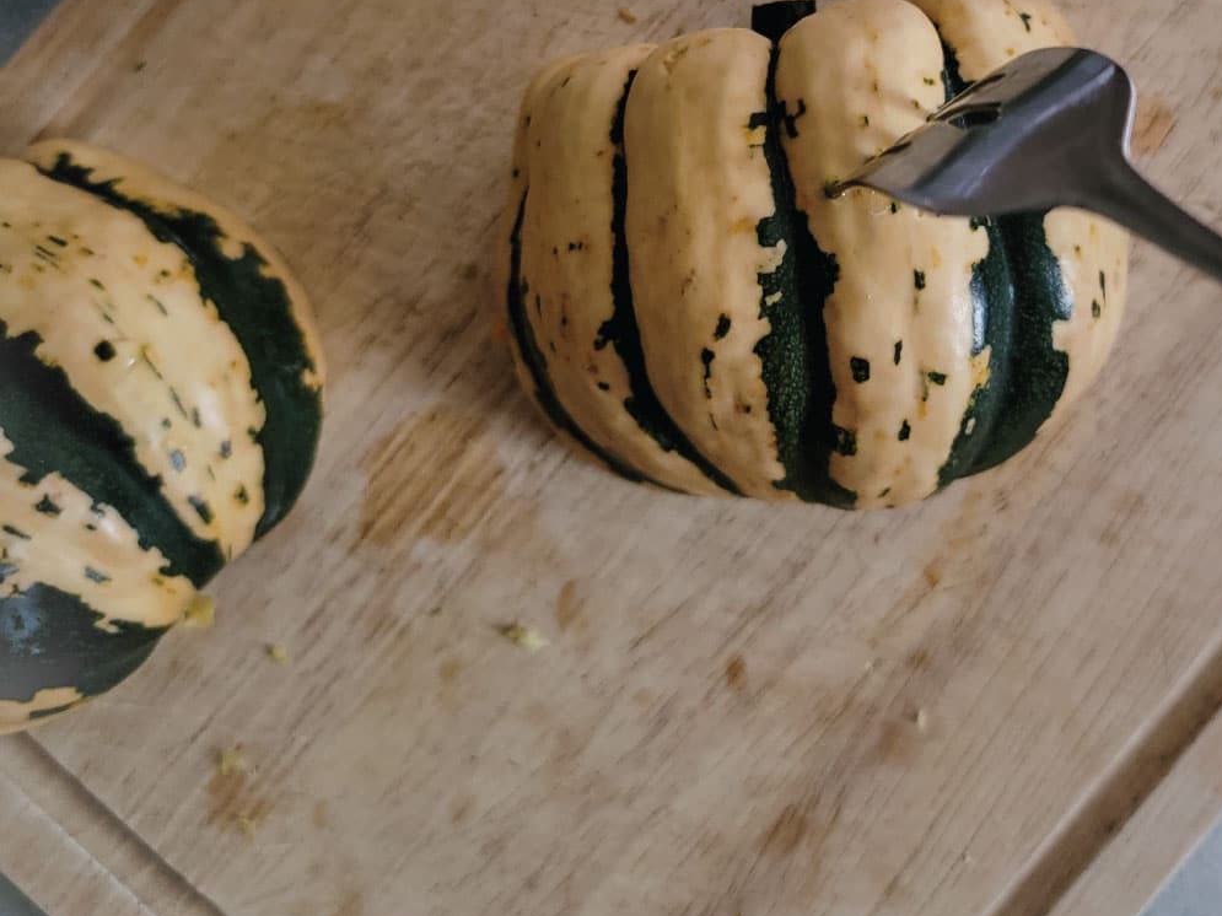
Q1. Would you mind estimating how wide the striped squash half at (786, 270) is? No need to be exact.
A1. Maybe 11 centimetres.

